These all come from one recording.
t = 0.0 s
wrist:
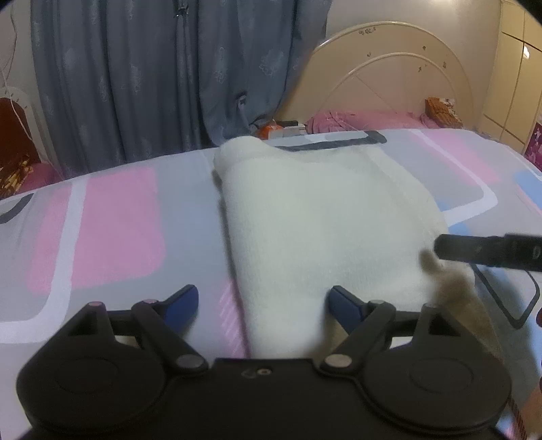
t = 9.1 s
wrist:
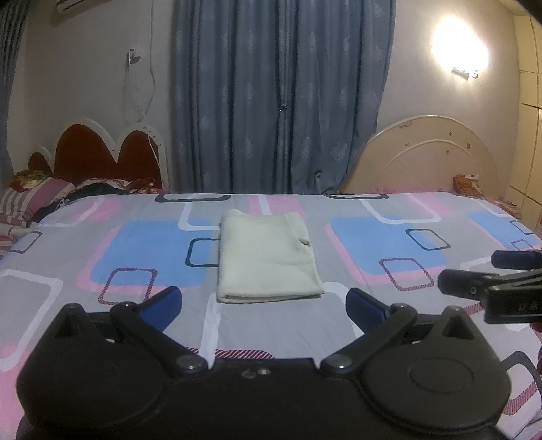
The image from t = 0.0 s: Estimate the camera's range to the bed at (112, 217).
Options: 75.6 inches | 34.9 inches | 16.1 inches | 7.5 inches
7.5 inches
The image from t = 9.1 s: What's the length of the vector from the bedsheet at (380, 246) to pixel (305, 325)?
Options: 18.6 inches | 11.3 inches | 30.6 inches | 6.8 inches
11.3 inches
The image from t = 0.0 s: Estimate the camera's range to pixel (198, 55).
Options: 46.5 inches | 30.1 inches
30.1 inches
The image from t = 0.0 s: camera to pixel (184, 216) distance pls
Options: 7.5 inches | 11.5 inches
7.5 inches
